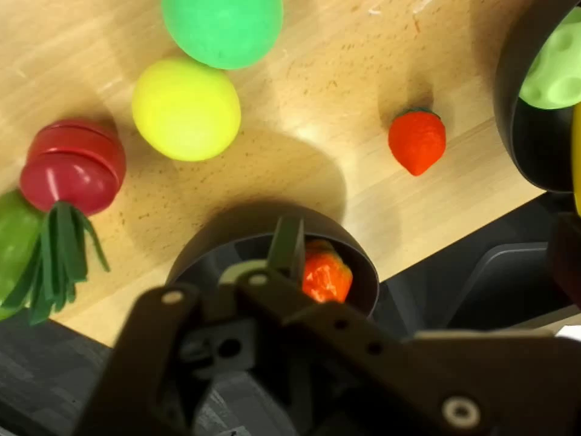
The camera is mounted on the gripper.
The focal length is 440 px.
If a scanner swept across the photo starting from its right edge, which would it reach first, the red strawberry at (416, 143) or the pale green ball?
the pale green ball
If a line-scan sensor read this frame column by column starting from the right edge, which would it capture first, the red strawberry at (416, 143) or the pale green ball?
the pale green ball
If a level laser beam moves downward across the image from its top, which of the red strawberry at (416, 143) or the pale green ball does it cross first?
the pale green ball
Does a band rising from the image's bottom edge touch the red strawberry at (416, 143) before it touches the pale green ball?
yes
